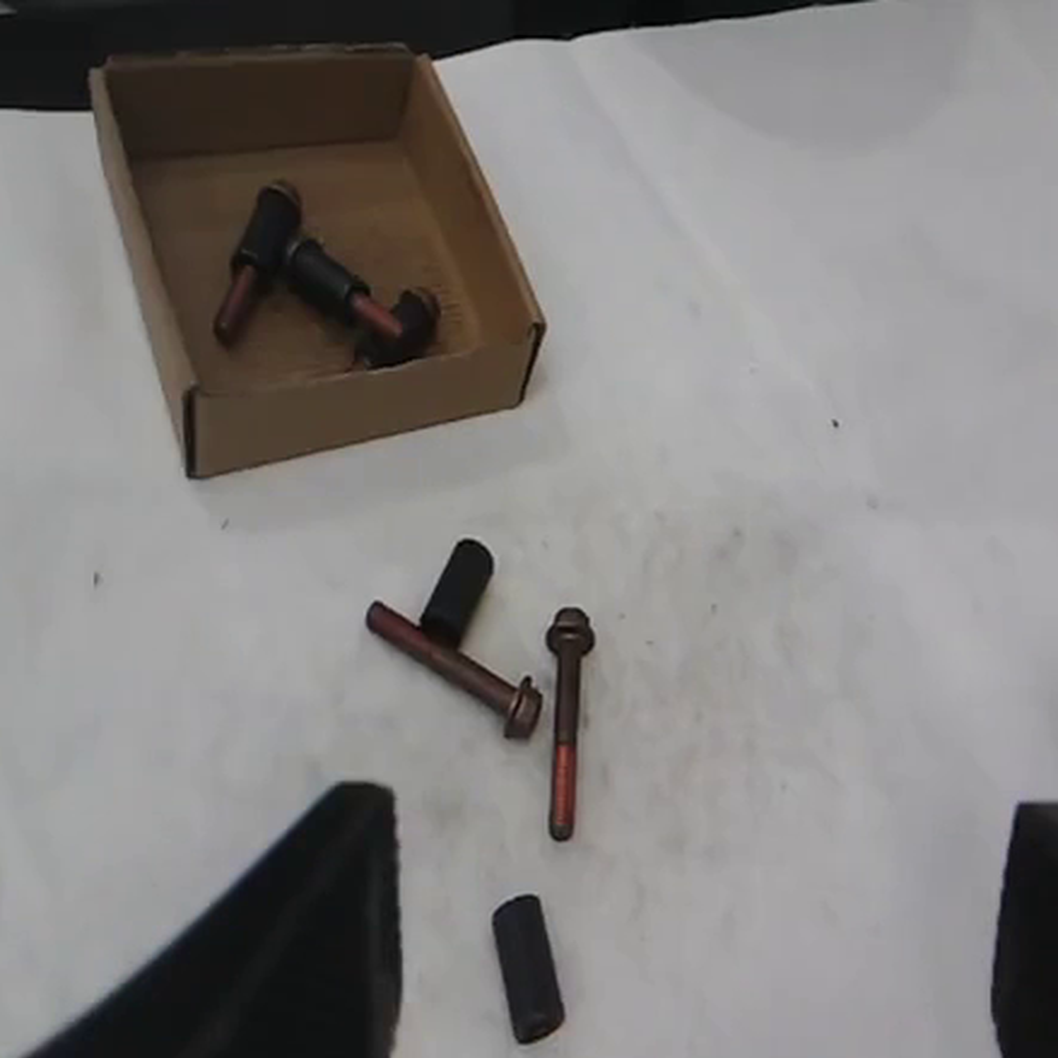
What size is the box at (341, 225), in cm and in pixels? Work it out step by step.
Physical size ≈ 13.8 cm
Endpoints: (133, 274), (488, 191)
Size in pixels = √((488 − 133)² + (274 − 191)²) = 365 px
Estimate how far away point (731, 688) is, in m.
0.434
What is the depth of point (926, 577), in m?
0.492
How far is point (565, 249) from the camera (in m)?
0.539
